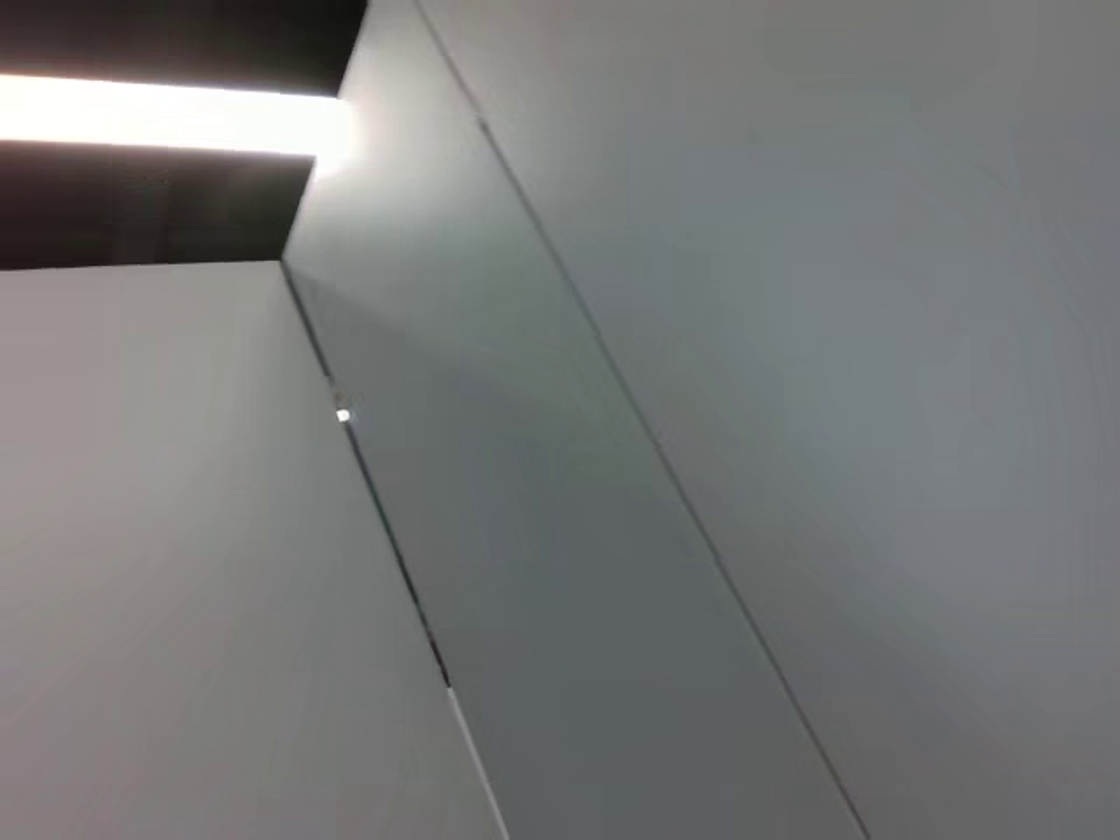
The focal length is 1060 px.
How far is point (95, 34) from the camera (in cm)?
276.3
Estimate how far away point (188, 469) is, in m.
1.043
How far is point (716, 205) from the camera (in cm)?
66.1
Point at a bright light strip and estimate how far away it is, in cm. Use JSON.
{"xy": [41, 109], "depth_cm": 88.6}
